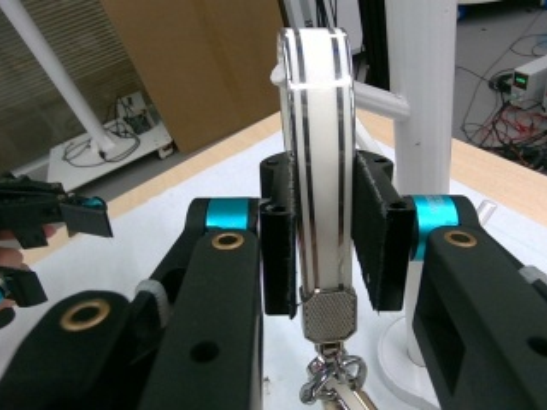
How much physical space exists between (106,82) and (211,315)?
2.450m

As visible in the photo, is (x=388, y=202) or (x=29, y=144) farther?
(x=29, y=144)

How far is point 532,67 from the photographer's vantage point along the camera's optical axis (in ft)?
4.657

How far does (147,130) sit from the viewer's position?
211.5cm

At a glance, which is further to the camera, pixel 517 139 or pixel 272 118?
pixel 517 139

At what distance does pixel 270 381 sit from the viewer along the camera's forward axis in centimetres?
25.9

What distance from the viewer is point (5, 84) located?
2.062 m

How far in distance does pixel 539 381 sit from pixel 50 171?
8.109 ft

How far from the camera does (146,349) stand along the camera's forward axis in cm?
6.3

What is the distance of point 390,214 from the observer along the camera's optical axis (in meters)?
0.080

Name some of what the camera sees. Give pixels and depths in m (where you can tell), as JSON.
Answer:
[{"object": "short peg", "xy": [376, 101], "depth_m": 0.126}, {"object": "white carabiner-like ring", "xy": [318, 154]}, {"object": "white stand post", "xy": [419, 84], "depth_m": 0.123}]

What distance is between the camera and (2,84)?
6.743ft

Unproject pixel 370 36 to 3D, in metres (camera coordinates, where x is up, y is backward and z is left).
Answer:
(0.592, -1.283, -0.340)

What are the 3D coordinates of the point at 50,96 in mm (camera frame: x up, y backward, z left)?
(620, -2175, 1267)

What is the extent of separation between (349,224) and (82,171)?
2.170 metres

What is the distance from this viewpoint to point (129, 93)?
222.6 centimetres

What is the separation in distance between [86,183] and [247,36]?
3.595 ft
